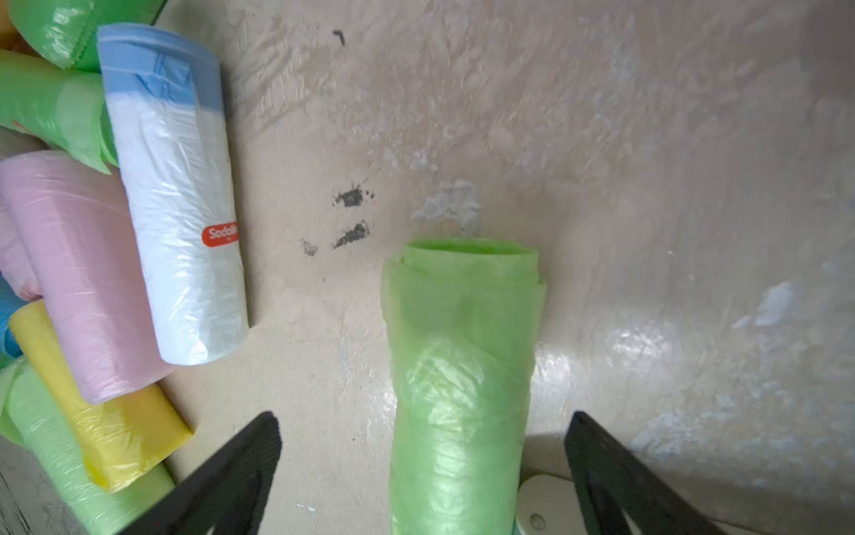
How much should the hand move up or down, in its own frame, to line up with the green roll at (105, 511)? -> 15.8 centimetres down
how far is the pale pink roll at (67, 203) off the gripper centerline, left or right? -> 20.2 centimetres left
Is the yellow roll at (129, 431) less than 20 centimetres from where the fingers end? -> no
Is the gripper to the left of the green roll at (105, 511) in the image? -> no
Give me the range from the camera to the green roll at (105, 511). -> 21.7 centimetres
how far forward along the approach axis is the pale pink roll at (67, 203) relative to the finger tips -> 10.1 centimetres
